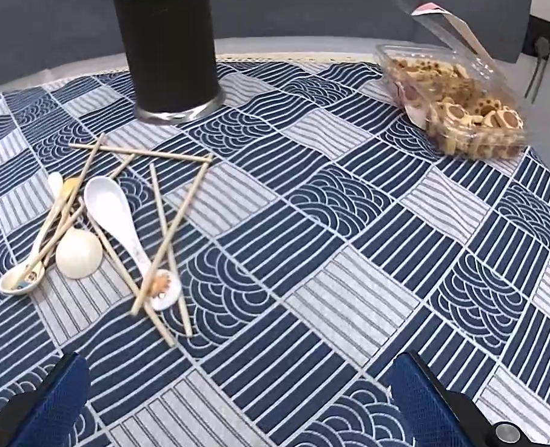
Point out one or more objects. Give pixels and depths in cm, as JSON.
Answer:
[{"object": "black holder", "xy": [170, 48], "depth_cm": 35.3}, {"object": "desk", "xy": [358, 302], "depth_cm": 25.6}]

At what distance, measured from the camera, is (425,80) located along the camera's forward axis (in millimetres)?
424

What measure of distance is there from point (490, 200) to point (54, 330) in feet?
1.340

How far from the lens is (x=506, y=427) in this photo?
67mm

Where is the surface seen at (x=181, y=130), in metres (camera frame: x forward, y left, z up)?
(0.402, 0.103, 0.106)

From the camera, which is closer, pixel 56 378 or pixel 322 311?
pixel 56 378

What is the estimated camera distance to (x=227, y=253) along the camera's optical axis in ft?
0.936

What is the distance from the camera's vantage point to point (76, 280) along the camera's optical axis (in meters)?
0.266

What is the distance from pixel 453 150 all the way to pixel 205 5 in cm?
30.4

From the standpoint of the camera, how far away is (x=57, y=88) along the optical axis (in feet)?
1.690

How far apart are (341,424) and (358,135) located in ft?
0.976

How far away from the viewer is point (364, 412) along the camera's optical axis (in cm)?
20.4

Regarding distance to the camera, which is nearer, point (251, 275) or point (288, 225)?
point (251, 275)

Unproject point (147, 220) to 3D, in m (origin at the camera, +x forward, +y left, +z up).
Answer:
(0.307, 0.109, 0.003)

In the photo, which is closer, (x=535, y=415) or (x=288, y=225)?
(x=535, y=415)

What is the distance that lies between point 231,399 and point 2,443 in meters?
0.171

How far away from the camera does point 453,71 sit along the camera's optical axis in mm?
455

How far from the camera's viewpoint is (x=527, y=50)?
57.8 centimetres
